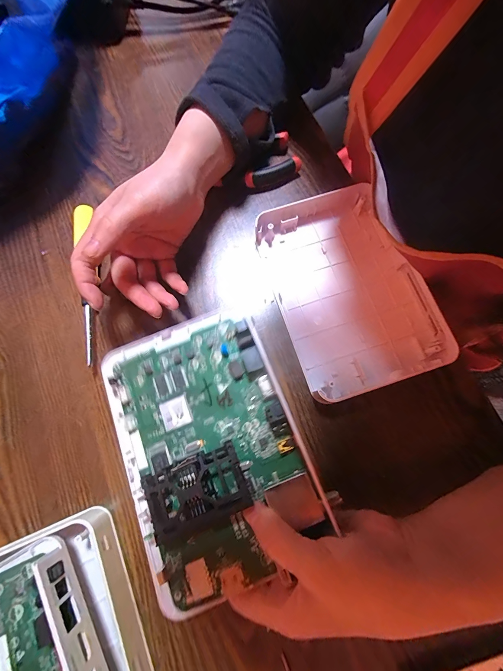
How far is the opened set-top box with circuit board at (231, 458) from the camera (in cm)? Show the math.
Edges: (154, 334), (255, 586)
Actual size ≈ 18.2 cm
Size in pixels = √((255 − 154)² + (586 − 334)²) = 271 px
Focal length ≈ 280 px
Distance = focal length × actual size / size in pixels = 280 × 18.2 / 271 = 18.8 cm
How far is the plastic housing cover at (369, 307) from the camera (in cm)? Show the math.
Edges: (321, 194), (391, 385)
Actual size ≈ 18.2 cm
Size in pixels = √((391 − 321)² + (385 − 194)²) = 203 px
Distance = focal length × actual size / size in pixels = 280 × 18.2 / 203 = 25.1 cm
